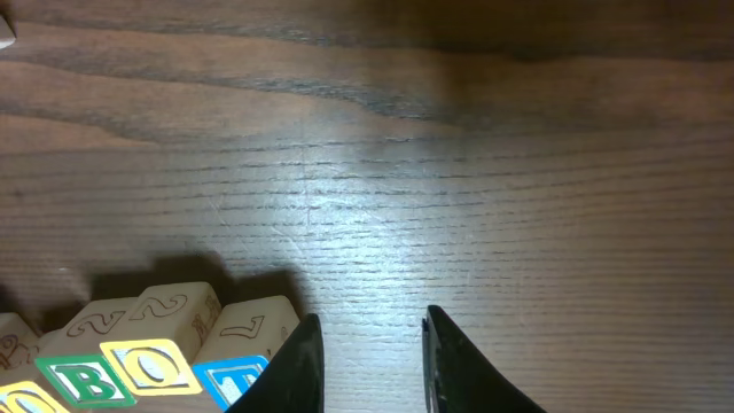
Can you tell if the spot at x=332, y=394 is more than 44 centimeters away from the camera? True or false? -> false
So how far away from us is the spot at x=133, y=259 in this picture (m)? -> approximately 0.151 meters
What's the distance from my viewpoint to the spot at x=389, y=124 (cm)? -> approximately 11.6 centimeters
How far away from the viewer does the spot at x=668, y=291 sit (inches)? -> approximately 5.4 inches
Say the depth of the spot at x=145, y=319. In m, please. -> approximately 0.138 meters
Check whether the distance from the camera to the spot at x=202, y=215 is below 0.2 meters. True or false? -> true
